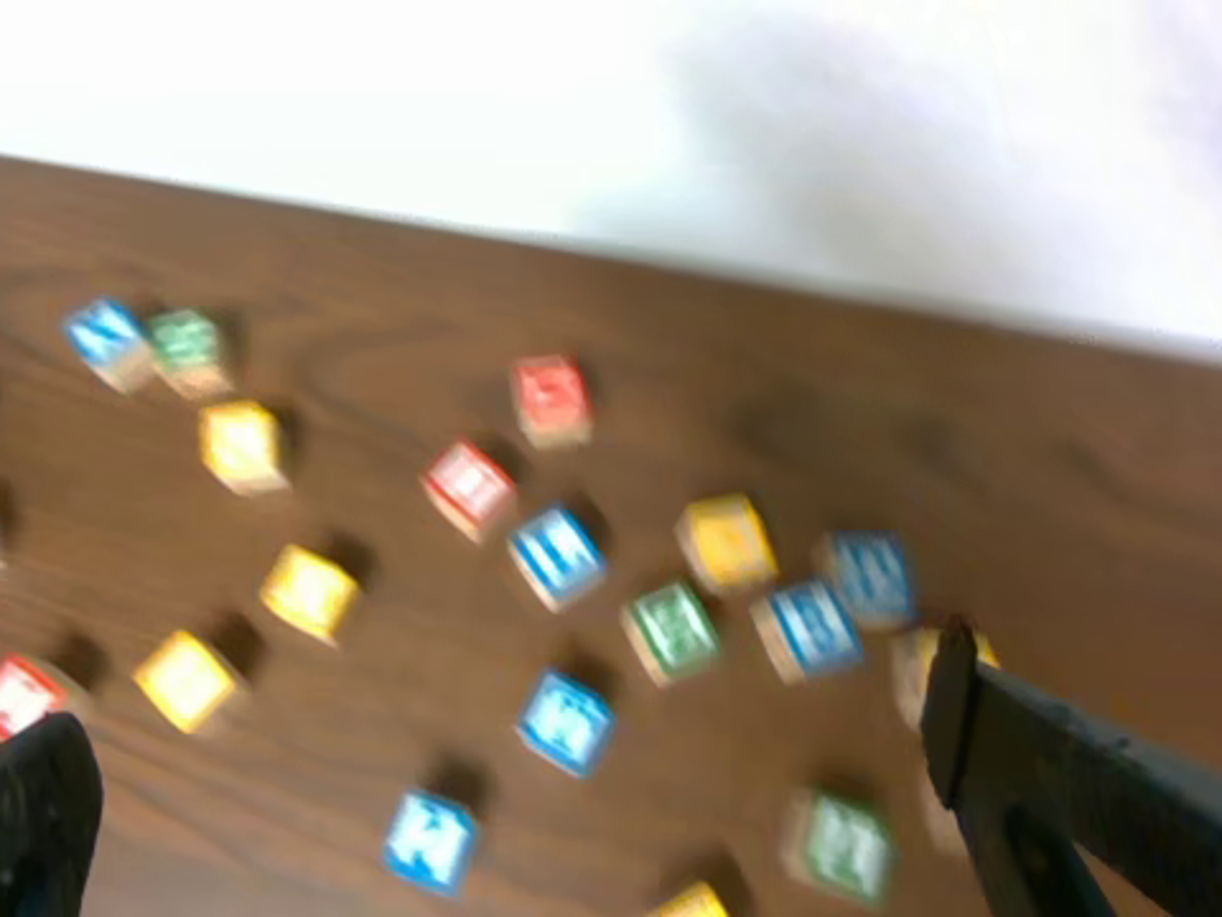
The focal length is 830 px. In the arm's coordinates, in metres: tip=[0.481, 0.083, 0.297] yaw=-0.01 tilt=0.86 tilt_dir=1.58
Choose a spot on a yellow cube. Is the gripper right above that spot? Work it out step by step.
Yellow cube: at (306, 594)
Going straight down, the gripper lands at: (504, 813)
Error right in the picture ≈ -0.090 m
Error up in the picture ≈ 0.091 m
Picture right, in the arm's axes = (cos(yaw), sin(yaw)) = (cos(-0.01), sin(-0.01)) = (1.000, -0.010)
Picture up, in the arm's axes = (-sin(yaw), cos(yaw)) = (0.010, 1.000)
Move = error right × picture right + error up × picture up = -0.090 × (1.000, -0.010) + 0.091 × (0.010, 1.000) = (-0.089, 0.092) m
New position = tip + move = (0.481, 0.083) + (-0.089, 0.092) = (0.392, 0.175) m
Length of the move = √((-0.089)² + 0.092²) = 0.128 m
Lined up (within 0.02 m)? 0.128 ≥ 0.02, so no
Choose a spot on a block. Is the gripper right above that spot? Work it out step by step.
Block: at (431, 839)
Going straight down, the gripper lands at: (504, 813)
Error right in the picture ≈ -0.030 m
Error up in the picture ≈ -0.010 m
Picture right, in the arm's axes = (cos(yaw), sin(yaw)) = (cos(-0.01), sin(-0.01)) = (1.000, -0.010)
Picture up, in the arm's axes = (-sin(yaw), cos(yaw)) = (0.010, 1.000)
Move = error right × picture right + error up × picture up = -0.030 × (1.000, -0.010) + (-0.010) × (0.010, 1.000) = (-0.030, -0.010) m
New position = tip + move = (0.481, 0.083) + (-0.030, -0.010) = (0.451, 0.073) m
Length of the move = √((-0.030)² + (-0.010)²) = 0.032 m
Lined up (within 0.02 m)? 0.032 ≥ 0.02, so no
